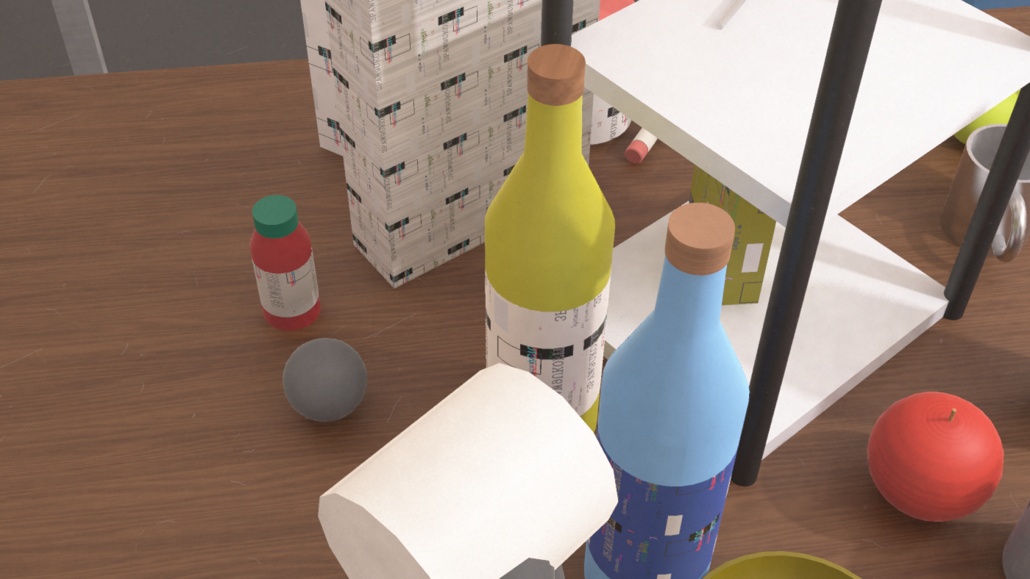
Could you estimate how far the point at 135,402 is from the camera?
87.2 centimetres

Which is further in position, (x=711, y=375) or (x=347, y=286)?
(x=347, y=286)

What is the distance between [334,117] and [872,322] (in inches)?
17.83

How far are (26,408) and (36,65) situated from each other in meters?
2.014

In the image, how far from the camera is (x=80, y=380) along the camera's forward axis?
0.885 meters

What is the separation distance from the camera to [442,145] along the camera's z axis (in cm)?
88.3

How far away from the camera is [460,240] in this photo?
37.86 inches

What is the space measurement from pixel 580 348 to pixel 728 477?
13.3 cm

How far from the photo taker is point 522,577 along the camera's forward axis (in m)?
0.377

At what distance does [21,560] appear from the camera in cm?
78.6

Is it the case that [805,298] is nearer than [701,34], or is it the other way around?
[701,34]

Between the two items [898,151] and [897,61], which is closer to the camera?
[898,151]

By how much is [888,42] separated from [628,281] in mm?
262

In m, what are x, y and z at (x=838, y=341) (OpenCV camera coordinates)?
(0.230, 0.037, 0.894)

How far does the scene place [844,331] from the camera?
35.43 inches

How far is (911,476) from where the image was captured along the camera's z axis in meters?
0.769

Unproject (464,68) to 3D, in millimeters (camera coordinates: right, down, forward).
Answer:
(-34, -150, 849)
